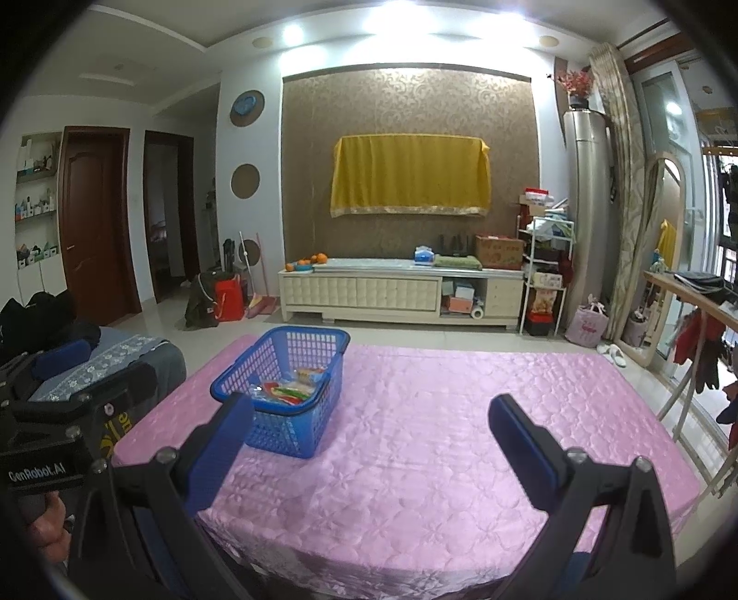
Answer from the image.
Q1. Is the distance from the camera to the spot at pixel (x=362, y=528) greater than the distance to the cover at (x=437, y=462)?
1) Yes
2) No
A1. 2

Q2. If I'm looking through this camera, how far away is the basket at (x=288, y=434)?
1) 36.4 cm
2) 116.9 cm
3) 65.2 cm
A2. 1

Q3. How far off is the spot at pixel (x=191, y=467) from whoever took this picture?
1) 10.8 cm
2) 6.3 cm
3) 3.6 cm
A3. 2

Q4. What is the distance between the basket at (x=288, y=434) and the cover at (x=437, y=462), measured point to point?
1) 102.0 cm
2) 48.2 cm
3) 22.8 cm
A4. 3

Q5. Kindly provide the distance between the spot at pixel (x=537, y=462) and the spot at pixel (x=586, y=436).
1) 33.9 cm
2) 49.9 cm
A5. 2

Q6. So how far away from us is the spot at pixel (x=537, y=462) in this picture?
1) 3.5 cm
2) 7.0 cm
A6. 2

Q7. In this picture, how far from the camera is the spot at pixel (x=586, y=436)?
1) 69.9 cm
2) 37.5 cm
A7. 2

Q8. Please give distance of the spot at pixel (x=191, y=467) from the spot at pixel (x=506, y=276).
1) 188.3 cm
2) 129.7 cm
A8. 1

